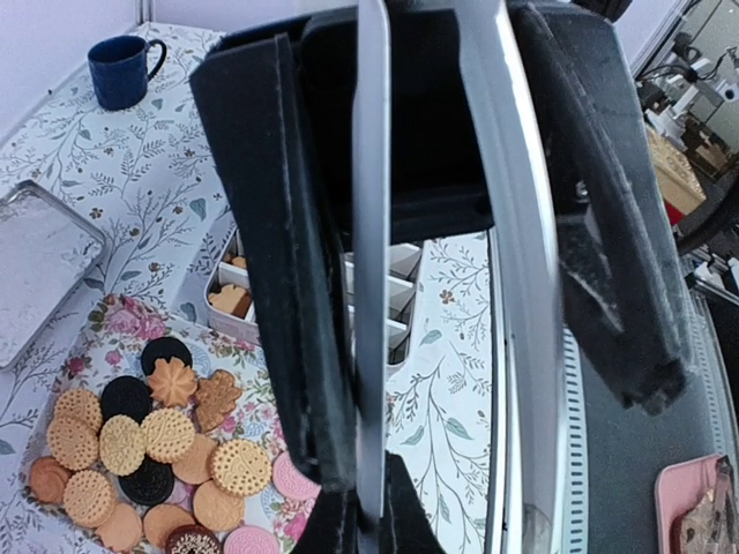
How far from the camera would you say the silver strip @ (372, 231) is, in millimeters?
59 mm
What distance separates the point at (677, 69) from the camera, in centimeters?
56.5 cm
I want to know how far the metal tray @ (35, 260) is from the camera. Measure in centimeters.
31.8 cm
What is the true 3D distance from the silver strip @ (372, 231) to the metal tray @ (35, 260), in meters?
0.439 m
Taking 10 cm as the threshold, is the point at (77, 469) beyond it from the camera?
Yes
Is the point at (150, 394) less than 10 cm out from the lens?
No
